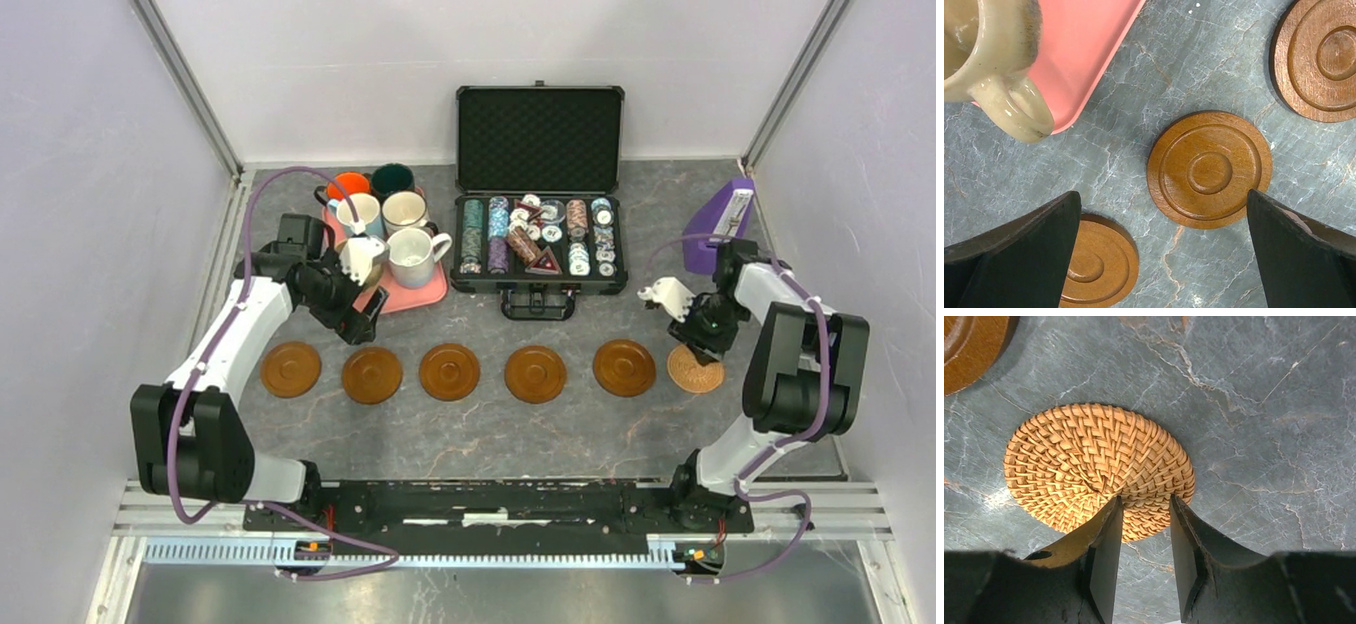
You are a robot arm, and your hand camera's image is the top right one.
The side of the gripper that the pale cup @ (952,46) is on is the left.
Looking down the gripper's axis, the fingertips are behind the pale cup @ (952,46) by 4.5 in.
